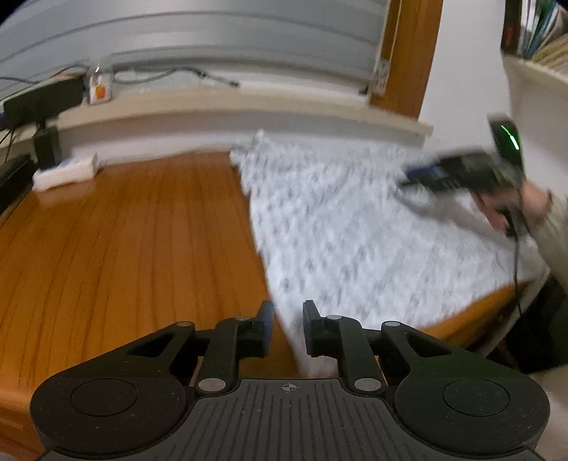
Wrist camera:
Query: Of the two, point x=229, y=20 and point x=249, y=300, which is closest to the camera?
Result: point x=249, y=300
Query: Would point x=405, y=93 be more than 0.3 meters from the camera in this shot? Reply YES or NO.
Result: YES
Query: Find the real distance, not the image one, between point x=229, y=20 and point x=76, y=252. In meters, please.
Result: 0.487
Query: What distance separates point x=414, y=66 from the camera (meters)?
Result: 0.458
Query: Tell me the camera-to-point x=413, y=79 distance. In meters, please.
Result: 0.481
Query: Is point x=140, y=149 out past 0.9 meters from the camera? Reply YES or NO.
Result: NO
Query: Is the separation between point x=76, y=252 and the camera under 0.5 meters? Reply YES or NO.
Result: YES
